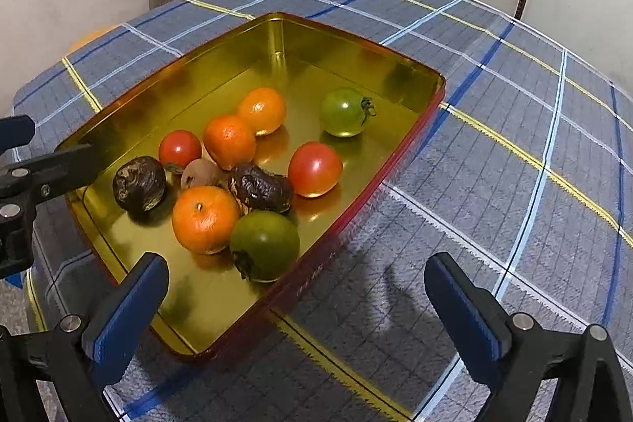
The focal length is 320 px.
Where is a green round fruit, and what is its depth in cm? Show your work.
Position in the image: (265, 245)
Edge pixels: (264, 211), (264, 282)
Size in pixels = 282 - 211 = 71 px
Real size ≈ 3.6 cm
Depth = focal length · real size / size in pixels = 320 · 3.6 / 71 = 16.2 cm
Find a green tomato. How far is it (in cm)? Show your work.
Position in the image: (345, 109)
Edge pixels: (328, 133), (359, 93)
Size in pixels = √((359 - 328)² + (133 - 93)²) = 51 px
Real size ≈ 3.6 cm
Depth = focal length · real size / size in pixels = 320 · 3.6 / 51 = 22.6 cm
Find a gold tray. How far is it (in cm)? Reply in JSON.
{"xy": [305, 58], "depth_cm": 29.0}
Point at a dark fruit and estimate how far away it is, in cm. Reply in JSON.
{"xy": [140, 185], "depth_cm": 18.4}
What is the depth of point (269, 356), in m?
0.141
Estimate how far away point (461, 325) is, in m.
0.070
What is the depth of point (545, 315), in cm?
13.5
